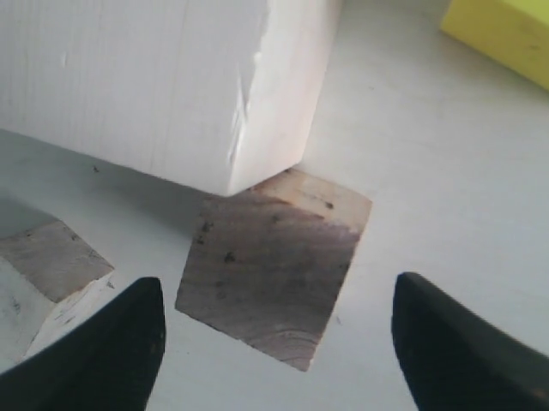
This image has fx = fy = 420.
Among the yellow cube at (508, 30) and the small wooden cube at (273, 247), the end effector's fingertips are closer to the small wooden cube.
